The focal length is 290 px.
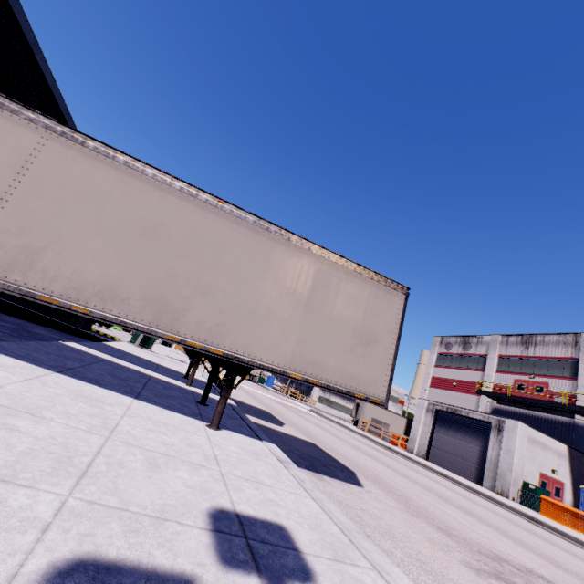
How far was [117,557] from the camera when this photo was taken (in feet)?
5.04

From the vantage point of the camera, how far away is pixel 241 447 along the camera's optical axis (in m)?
4.71

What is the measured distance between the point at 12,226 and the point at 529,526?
62.0 ft

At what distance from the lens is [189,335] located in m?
5.10

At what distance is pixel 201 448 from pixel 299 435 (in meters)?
7.92

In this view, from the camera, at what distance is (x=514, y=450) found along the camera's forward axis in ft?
63.4

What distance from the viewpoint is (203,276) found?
5.34m

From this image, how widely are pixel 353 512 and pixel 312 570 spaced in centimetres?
312

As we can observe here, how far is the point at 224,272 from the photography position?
5504 millimetres

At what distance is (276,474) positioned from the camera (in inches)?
161

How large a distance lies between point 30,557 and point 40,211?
4919 millimetres

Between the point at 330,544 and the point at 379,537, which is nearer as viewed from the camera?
the point at 330,544

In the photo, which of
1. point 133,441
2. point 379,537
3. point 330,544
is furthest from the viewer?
point 379,537

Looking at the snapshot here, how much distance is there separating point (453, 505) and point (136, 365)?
440 inches

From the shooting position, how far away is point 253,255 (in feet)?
18.9

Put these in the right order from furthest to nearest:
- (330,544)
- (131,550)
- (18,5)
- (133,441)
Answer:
(18,5), (133,441), (330,544), (131,550)

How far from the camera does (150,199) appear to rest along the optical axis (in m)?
5.21

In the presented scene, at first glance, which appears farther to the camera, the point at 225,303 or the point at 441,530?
the point at 441,530

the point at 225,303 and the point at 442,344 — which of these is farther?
the point at 442,344

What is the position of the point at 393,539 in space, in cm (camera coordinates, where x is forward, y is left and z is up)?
(424, -148, -360)

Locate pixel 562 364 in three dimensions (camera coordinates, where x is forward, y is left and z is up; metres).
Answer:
(26.25, -24.32, -6.52)

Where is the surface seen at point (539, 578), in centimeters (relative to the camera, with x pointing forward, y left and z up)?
(531, -451, -520)

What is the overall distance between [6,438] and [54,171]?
4.31 meters
